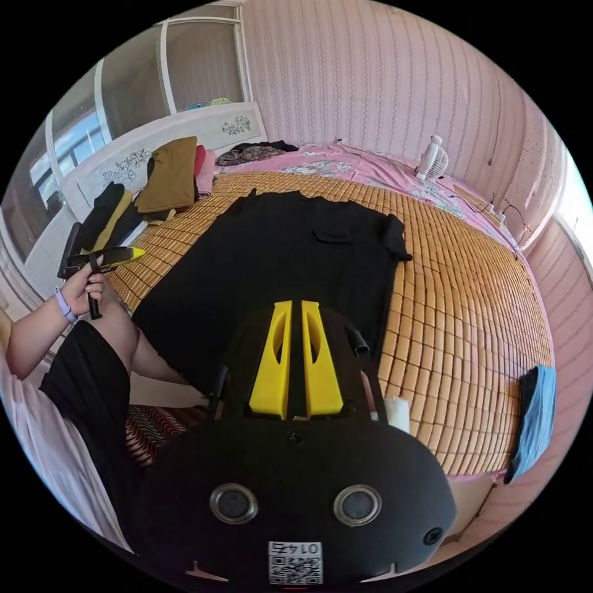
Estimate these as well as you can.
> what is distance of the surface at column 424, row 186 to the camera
63.1cm
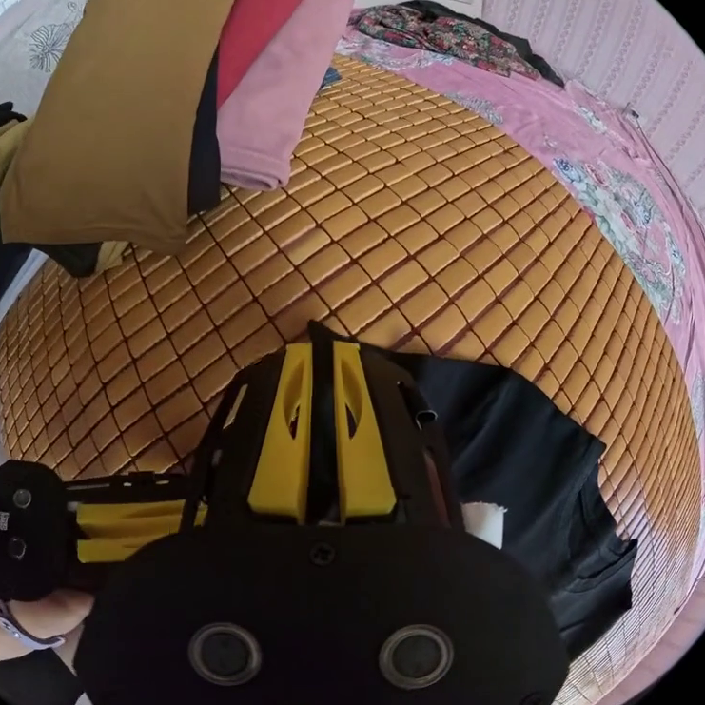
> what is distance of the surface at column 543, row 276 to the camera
20.2cm
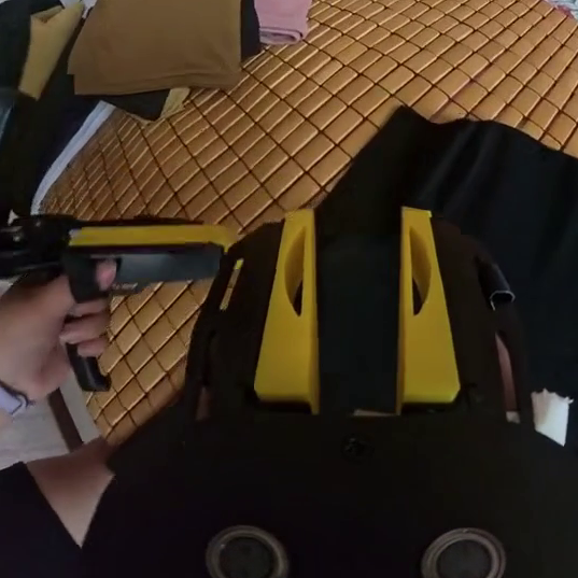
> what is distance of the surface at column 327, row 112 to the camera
25.1cm
